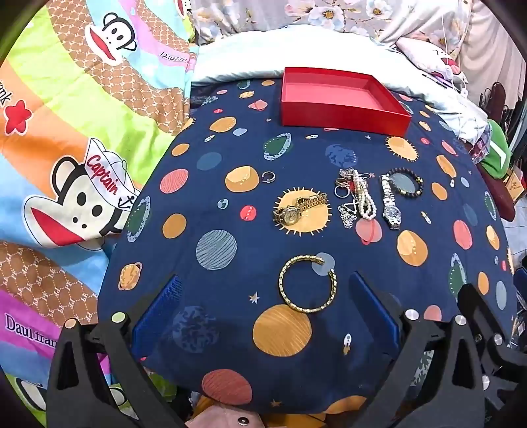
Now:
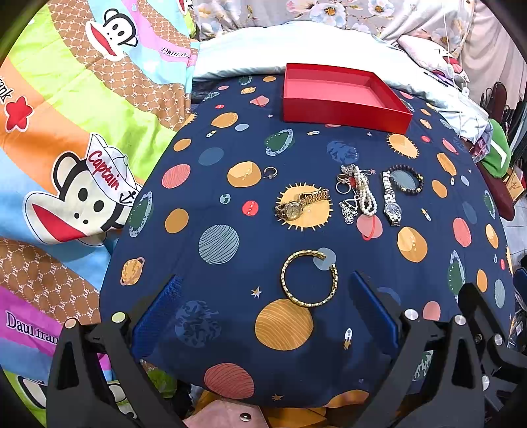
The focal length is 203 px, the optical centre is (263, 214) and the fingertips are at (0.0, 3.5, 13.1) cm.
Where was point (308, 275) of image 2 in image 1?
[306, 280]
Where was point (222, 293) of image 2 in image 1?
[220, 299]
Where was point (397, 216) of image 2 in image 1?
[396, 219]
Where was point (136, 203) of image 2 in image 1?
[134, 208]
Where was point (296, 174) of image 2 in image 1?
[295, 178]
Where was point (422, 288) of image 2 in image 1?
[422, 292]
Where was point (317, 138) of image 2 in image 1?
[315, 142]
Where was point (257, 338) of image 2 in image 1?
[255, 344]
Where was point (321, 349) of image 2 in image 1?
[321, 355]
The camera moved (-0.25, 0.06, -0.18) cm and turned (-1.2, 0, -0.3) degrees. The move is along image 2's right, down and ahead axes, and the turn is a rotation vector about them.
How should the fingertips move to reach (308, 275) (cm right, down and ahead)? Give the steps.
Same point in image 1: (306, 280)
Lens distortion: small
Corrected for the turn = (306, 280) rotated by (1.2, 0, 0.3) degrees = (305, 276)
Parallax in x = 305 - 308 = -3 px, too small to triangulate
Depth ~ 19.6 cm
Right of the camera ~ 4.5 cm
Down from the camera ~ 6.2 cm
From the fingertips = (right, down, depth) - fingertips = (4.5, 6.2, 19.6) - (0.0, 3.5, 13.1) = (4.5, 2.7, 6.5) cm
Between the fingers? no
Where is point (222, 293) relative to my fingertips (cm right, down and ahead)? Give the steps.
Same point in image 1: (220, 299)
Lens distortion: small
Corrected for the turn = (220, 299) rotated by (1.2, 0, 0.3) degrees = (220, 294)
Parallax in x = 220 - 222 = -2 px, too small to triangulate
Depth ~ 19.2 cm
Right of the camera ~ -4.1 cm
Down from the camera ~ 8.1 cm
From the fingertips = (right, down, depth) - fingertips = (-4.1, 8.1, 19.2) - (0.0, 3.5, 13.1) = (-4.1, 4.6, 6.1) cm
Between the fingers? no
